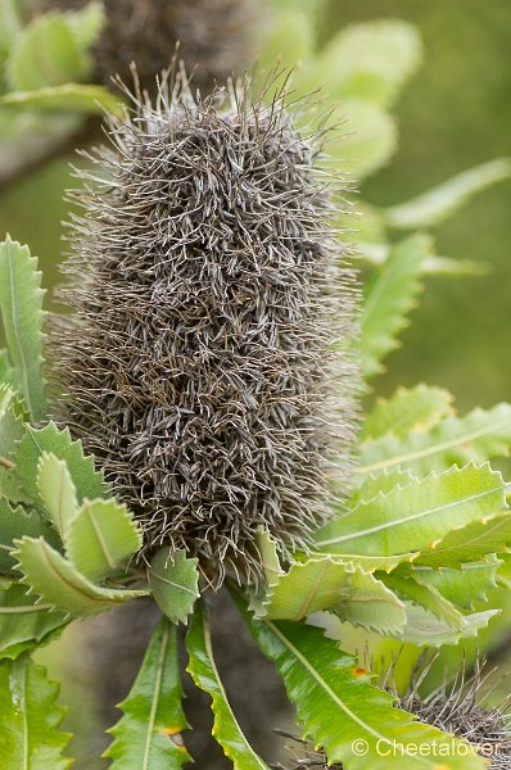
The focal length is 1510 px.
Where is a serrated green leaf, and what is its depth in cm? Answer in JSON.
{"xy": [415, 513], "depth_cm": 38.6}
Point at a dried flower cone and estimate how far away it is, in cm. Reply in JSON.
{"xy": [212, 327], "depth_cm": 38.7}
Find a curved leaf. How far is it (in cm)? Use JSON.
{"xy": [349, 703], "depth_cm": 37.4}
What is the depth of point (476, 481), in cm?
37.2
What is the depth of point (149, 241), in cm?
38.4
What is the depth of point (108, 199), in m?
0.399
